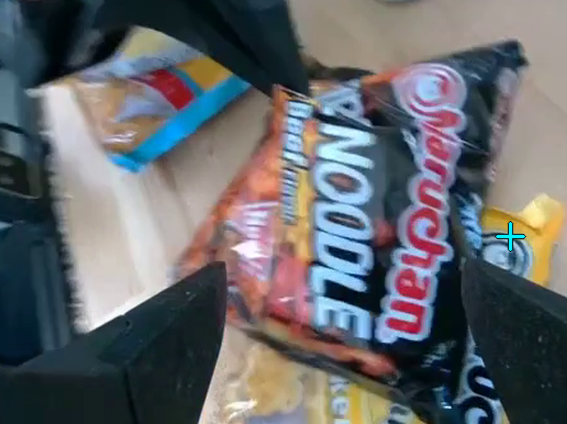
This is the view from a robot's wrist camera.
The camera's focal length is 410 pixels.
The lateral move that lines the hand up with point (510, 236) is 6.6 centimetres to the right.
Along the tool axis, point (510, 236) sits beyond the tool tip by 4.5 centimetres.
